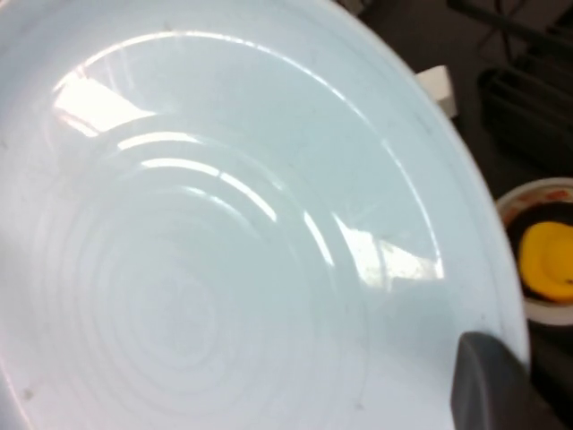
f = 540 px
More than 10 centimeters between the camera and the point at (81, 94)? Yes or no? Yes
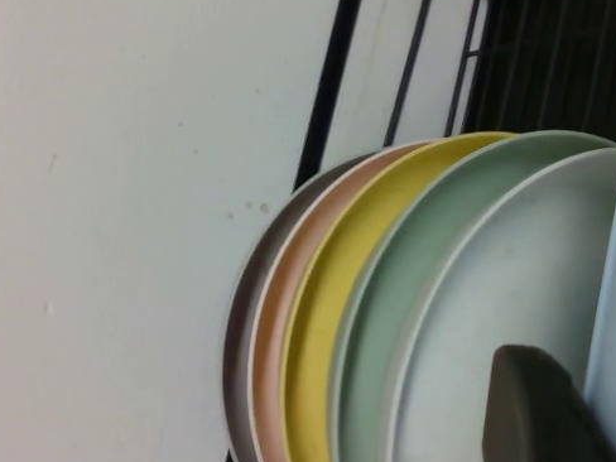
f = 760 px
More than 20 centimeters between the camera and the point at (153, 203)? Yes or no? Yes
